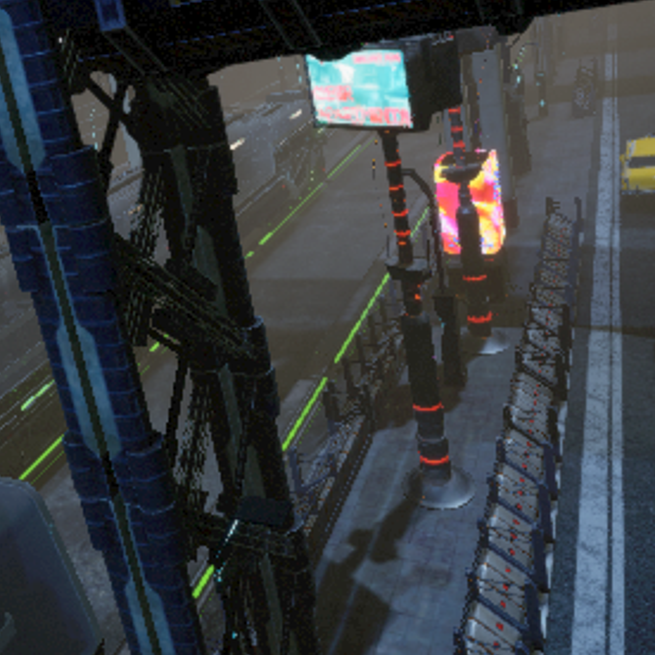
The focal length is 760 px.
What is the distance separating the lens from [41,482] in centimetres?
2068

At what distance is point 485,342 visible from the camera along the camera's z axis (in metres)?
22.2

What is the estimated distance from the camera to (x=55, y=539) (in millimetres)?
10848

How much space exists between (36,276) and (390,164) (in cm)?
867

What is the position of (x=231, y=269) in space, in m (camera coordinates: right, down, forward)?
(-1.22, -0.75, 9.27)

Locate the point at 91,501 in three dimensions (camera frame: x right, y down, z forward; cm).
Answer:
(-249, 177, 795)

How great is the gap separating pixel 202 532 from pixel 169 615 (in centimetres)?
89

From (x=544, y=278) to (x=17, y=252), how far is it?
19.6m

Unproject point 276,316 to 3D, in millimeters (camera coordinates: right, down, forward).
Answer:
(-2065, -552, 28282)

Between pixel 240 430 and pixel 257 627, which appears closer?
pixel 240 430

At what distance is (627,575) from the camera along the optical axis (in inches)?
592

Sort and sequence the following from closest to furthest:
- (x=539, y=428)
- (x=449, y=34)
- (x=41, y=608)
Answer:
1. (x=41, y=608)
2. (x=449, y=34)
3. (x=539, y=428)

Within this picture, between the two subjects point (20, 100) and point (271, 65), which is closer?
point (20, 100)

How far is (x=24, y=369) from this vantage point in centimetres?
2116

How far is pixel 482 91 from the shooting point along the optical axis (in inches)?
1085

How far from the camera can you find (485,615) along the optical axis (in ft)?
44.6

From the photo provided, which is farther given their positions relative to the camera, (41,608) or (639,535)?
(639,535)

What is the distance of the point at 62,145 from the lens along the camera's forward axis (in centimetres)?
610

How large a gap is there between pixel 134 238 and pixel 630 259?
68.9 ft

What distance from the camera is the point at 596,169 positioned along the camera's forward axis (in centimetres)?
3481

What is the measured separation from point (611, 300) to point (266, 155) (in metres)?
16.6

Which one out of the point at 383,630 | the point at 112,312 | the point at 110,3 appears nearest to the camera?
the point at 110,3

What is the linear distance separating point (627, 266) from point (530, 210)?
641cm
